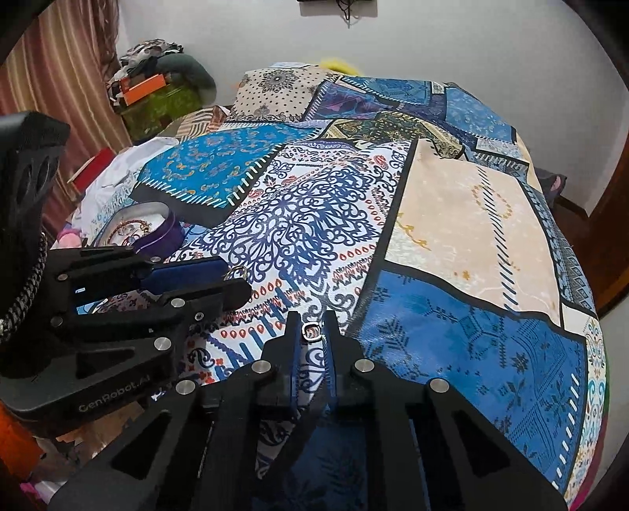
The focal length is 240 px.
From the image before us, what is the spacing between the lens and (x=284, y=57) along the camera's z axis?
1068 millimetres

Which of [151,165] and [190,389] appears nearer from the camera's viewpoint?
[190,389]

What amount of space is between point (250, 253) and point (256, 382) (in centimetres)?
9.3

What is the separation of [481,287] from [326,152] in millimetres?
224

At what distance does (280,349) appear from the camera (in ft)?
0.30

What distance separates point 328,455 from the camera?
0.07 metres

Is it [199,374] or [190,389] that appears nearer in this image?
[190,389]

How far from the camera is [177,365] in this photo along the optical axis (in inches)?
2.99

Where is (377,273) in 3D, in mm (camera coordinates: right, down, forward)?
(40, 8, 132)

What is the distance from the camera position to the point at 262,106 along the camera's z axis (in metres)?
0.50

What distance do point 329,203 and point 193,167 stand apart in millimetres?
241

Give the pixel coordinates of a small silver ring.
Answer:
[311, 331]

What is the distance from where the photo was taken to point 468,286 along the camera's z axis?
0.427 ft

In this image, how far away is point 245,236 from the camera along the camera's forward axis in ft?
0.53

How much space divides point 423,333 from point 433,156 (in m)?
0.23

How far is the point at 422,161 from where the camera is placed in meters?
0.21

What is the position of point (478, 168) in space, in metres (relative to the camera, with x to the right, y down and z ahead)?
(0.221, -0.117, 0.239)

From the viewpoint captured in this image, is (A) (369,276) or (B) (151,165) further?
(B) (151,165)
